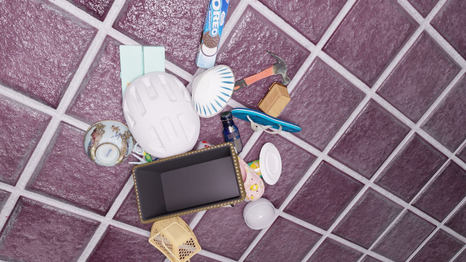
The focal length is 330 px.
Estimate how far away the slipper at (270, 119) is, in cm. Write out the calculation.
Edges: (231, 110), (301, 129)
Actual span parallel to the image plane ~ 25.4 cm
Span in the image = sqrt((301 - 231)**2 + (129 - 110)**2) = 73 px
Distance from the camera = focal length * actual span / span in the image = 330 * 25.4 / 73 = 114.8 cm
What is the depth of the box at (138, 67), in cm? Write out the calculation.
Edges: (122, 45), (122, 95)
Actual span parallel to the image plane ~ 15.9 cm
Span in the image = 95 - 45 = 50 px
Distance from the camera = focal length * actual span / span in the image = 330 * 15.9 / 50 = 104.9 cm
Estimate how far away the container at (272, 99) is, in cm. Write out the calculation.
Edges: (285, 86), (265, 113)
Actual span parallel to the image plane ~ 11.8 cm
Span in the image = sqrt((285 - 265)**2 + (113 - 86)**2) = 34 px
Distance from the camera = focal length * actual span / span in the image = 330 * 11.8 / 34 = 114.5 cm
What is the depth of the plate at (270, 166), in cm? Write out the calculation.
Edges: (267, 142), (272, 185)
Actual span parallel to the image plane ~ 16.0 cm
Span in the image = sqrt((272 - 267)**2 + (185 - 142)**2) = 43 px
Distance from the camera = focal length * actual span / span in the image = 330 * 16.0 / 43 = 122.8 cm
